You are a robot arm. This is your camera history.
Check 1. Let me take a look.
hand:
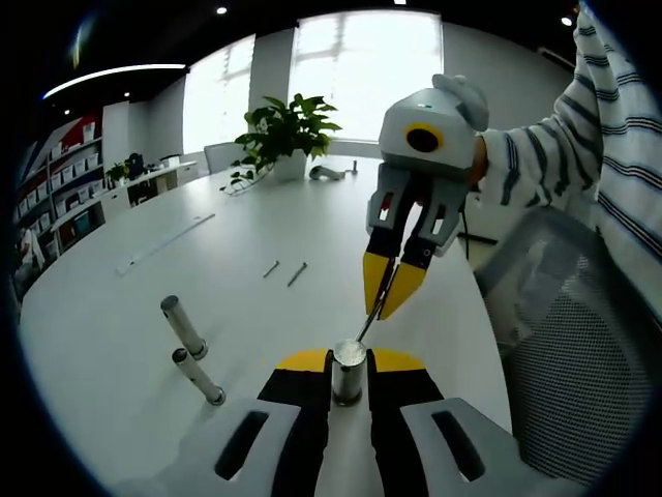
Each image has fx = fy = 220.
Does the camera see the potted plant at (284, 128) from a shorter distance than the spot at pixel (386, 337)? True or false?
false

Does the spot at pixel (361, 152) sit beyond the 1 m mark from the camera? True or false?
true

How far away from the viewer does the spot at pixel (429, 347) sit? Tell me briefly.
It's roughly 0.191 m from the lens.

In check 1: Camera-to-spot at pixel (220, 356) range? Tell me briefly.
The camera is 0.164 m from the spot at pixel (220, 356).

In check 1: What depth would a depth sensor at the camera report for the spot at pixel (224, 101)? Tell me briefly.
Roughly 2.369 m.

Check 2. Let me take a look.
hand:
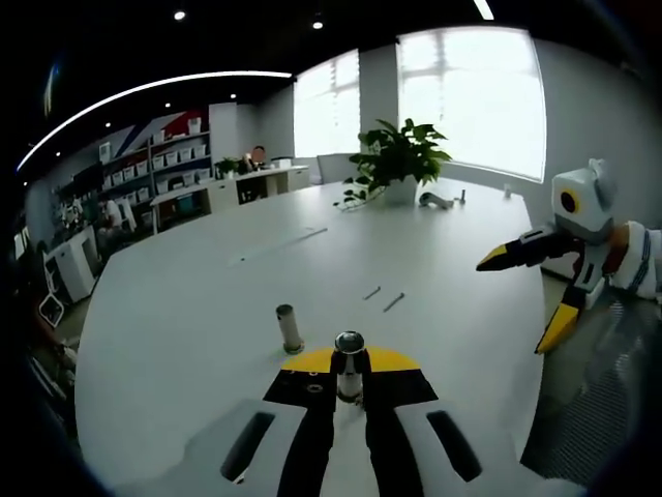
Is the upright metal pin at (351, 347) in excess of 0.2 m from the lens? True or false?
false

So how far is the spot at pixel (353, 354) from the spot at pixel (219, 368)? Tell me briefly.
About 0.214 m, straight-line.

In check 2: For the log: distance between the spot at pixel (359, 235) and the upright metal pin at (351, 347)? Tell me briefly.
Approximately 0.481 m.

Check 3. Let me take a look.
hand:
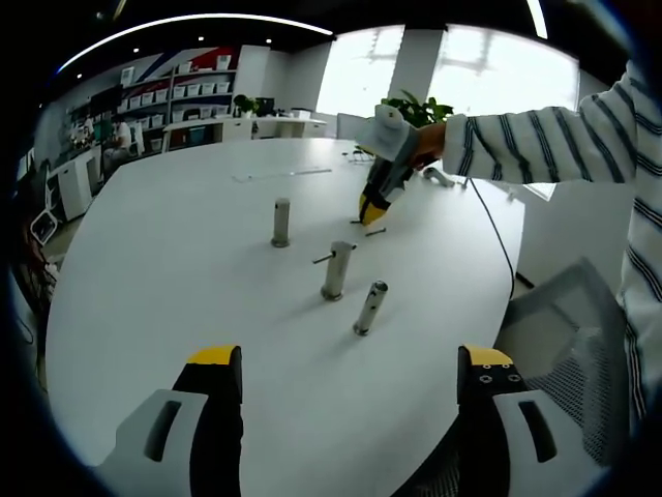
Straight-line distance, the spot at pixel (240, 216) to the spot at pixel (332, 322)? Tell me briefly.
The distance is about 0.240 m.

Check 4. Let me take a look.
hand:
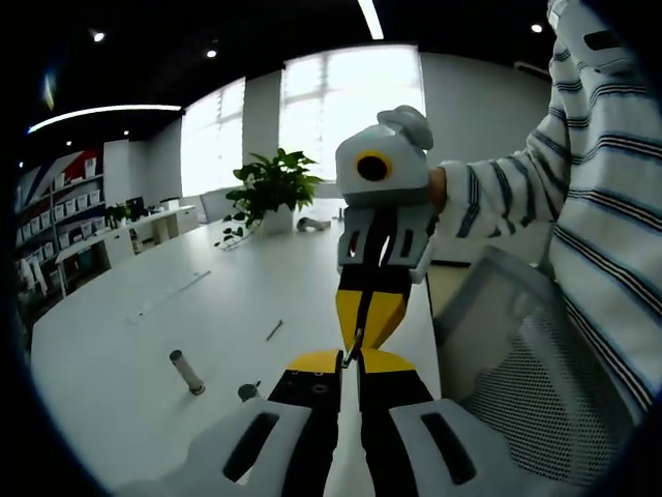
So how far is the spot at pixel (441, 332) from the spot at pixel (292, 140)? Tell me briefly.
I get 2.750 m.

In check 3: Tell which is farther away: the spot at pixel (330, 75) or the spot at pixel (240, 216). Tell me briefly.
My answer is the spot at pixel (330, 75).

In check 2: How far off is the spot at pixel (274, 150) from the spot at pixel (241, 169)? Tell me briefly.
About 1.698 m.

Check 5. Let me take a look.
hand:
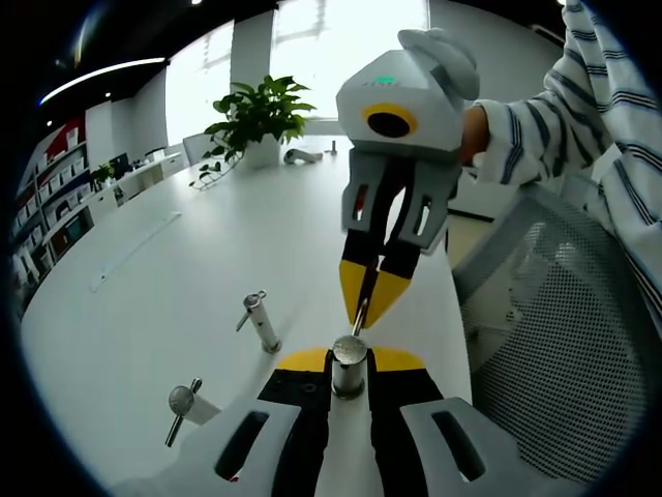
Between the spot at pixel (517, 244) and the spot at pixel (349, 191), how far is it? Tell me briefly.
They're about 0.199 m apart.

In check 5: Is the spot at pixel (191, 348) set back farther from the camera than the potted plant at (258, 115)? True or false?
false

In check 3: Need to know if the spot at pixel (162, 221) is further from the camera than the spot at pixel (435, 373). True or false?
true

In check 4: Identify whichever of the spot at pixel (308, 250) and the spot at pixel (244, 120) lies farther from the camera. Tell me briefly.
It would be the spot at pixel (244, 120).

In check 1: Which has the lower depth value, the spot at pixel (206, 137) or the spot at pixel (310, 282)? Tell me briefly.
The spot at pixel (310, 282) is closest.

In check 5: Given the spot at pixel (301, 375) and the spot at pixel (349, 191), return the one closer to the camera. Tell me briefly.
It looks like the spot at pixel (301, 375) is nearer.

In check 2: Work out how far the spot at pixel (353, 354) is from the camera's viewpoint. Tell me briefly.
Its depth is about 0.095 m.

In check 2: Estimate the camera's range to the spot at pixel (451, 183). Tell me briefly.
That's 1.486 m.

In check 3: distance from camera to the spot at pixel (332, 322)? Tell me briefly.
I'd estimate 0.211 m.

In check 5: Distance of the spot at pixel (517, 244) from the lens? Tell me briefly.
The spot at pixel (517, 244) sits about 0.193 m away.

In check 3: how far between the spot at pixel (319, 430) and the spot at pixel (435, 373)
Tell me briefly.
Roughly 0.123 m.

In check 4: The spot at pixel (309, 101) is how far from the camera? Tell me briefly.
Somewhere near 2.216 m.

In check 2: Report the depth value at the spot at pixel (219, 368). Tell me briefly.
Somewhere near 0.208 m.

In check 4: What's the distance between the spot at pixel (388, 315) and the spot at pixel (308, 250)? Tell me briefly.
They're about 0.579 m apart.

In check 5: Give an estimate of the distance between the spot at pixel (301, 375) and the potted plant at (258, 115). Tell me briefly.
0.802 m

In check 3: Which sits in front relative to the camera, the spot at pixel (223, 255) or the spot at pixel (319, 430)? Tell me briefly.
The spot at pixel (319, 430), by the look of it.

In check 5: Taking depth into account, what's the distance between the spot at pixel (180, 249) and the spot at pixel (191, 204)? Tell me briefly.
About 0.235 m.

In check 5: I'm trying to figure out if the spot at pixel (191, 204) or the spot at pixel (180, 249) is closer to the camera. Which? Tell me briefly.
That would be the spot at pixel (180, 249).

